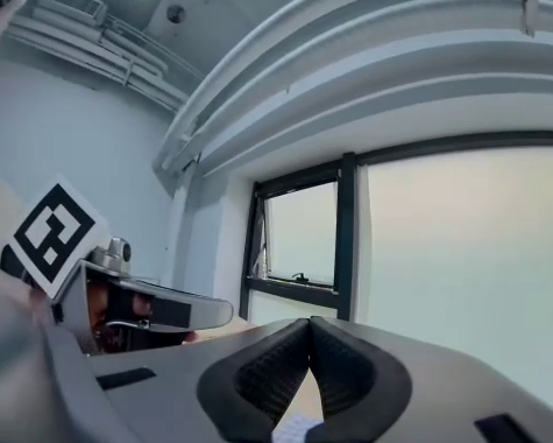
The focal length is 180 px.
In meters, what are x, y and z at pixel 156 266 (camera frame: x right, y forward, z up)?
(-1.387, 1.855, -0.488)

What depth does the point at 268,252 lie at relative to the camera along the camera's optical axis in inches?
63.40

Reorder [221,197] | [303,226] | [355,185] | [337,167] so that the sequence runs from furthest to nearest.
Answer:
[221,197]
[303,226]
[337,167]
[355,185]

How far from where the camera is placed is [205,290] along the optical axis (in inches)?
55.48

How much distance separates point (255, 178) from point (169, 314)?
158.3 centimetres

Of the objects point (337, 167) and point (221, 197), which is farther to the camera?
point (221, 197)

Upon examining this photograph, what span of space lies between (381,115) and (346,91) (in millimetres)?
287

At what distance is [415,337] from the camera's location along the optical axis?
0.612 meters

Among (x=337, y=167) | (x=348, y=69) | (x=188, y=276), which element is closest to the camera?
(x=348, y=69)

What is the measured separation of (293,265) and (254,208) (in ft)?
2.081

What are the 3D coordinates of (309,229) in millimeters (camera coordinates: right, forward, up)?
(244, 1311, -57)

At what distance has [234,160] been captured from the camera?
60.83 inches

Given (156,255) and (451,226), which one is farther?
(156,255)

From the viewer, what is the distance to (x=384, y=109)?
660mm

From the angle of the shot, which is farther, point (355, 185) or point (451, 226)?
point (355, 185)

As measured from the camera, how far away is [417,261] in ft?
2.323

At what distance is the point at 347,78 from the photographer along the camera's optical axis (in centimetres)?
74.0

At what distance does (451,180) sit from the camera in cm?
65.2

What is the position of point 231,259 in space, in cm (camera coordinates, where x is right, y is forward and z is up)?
(-38.2, 145.9, -31.1)

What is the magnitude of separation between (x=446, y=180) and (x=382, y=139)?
430 millimetres

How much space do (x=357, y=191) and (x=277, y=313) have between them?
40.93 inches

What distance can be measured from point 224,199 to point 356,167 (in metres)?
1.066

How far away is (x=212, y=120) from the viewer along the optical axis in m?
1.201
